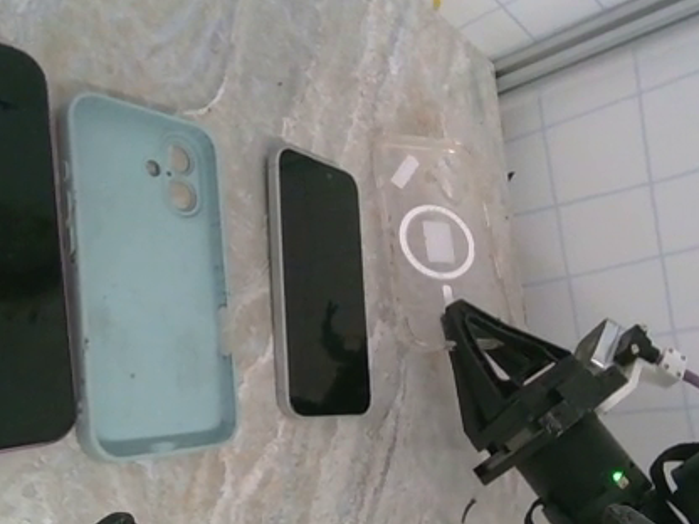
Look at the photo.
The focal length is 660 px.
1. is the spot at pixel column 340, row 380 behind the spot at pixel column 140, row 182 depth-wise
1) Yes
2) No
1
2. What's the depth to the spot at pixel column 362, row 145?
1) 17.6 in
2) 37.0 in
1
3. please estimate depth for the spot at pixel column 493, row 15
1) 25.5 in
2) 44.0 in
1
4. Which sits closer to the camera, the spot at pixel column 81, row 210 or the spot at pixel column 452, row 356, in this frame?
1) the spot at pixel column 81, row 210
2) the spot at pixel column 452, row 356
1
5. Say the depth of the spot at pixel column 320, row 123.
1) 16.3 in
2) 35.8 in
1
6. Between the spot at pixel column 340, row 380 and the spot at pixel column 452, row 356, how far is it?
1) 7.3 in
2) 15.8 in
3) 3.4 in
3
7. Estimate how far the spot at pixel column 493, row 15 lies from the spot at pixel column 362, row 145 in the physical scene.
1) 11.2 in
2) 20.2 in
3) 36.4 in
1
